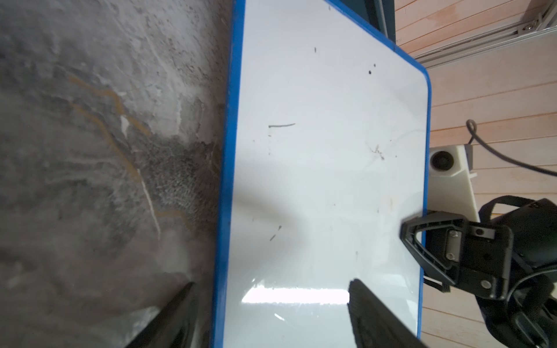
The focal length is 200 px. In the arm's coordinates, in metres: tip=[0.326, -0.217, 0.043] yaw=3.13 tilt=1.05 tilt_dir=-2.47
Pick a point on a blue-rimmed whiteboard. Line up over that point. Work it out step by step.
Blue-rimmed whiteboard: pixel (325, 150)
Spot straight below the gripper: (241, 277)
Error right in the picture ≈ 0.052 m
Error up in the picture ≈ 0.074 m
Picture right, in the arm's axes = (cos(yaw), sin(yaw)) = (cos(3.13), sin(3.13)) = (-1.000, 0.012)
Picture up, in the arm's axes = (-sin(yaw), cos(yaw)) = (-0.012, -1.000)
Move = error right * picture right + error up * picture up = 0.052 * (-1.000, 0.012) + 0.074 * (-0.012, -1.000) = (-0.053, -0.073) m
Target = tip + move = (0.326, -0.217) + (-0.053, -0.073) = (0.273, -0.290) m
Distance to move = sqrt((-0.053)^2 + (-0.073)^2) = 0.090 m
Lined up to begin with (within 0.02 m)? 0.090 >= 0.02, so no
